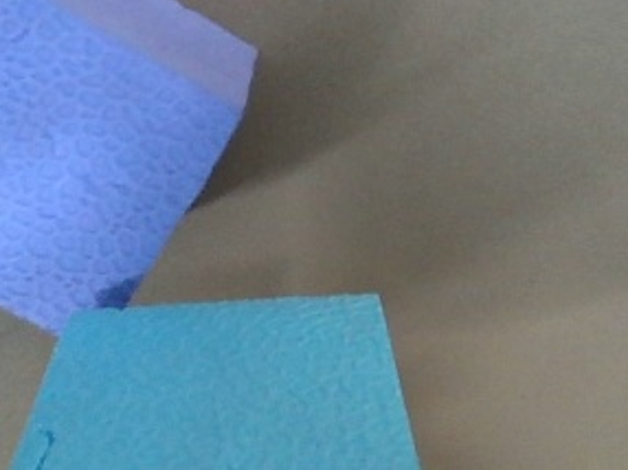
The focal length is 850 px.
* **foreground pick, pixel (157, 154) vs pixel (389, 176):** pixel (157, 154)
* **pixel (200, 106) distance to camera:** 14.9 cm
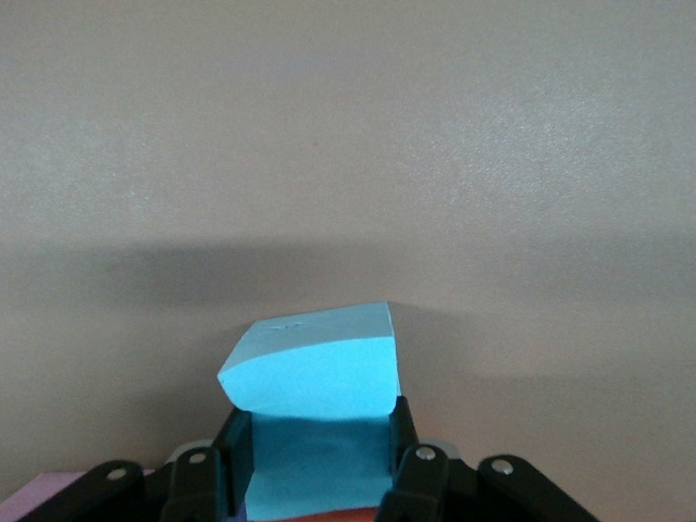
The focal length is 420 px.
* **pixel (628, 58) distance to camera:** 17.6 cm
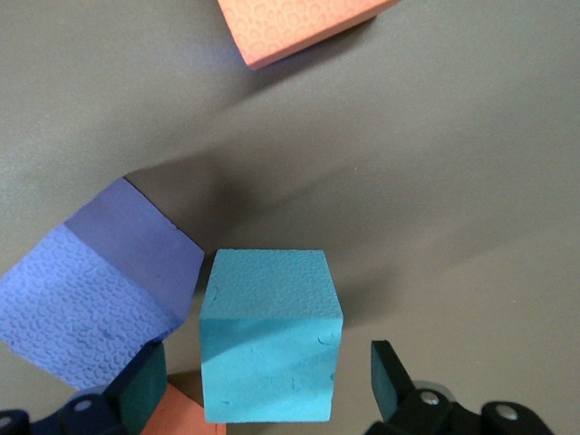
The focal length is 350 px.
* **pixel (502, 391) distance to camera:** 24.3 cm
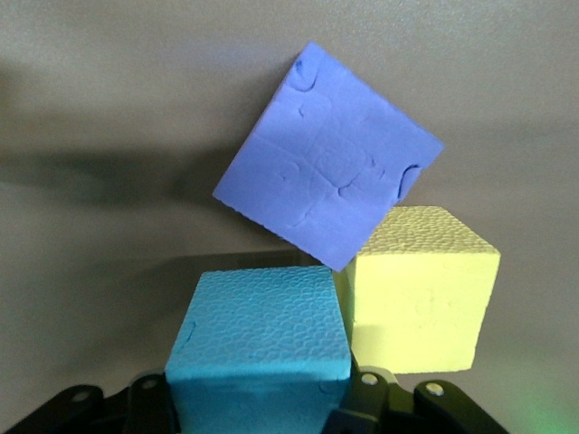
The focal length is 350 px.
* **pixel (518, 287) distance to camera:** 21.3 cm
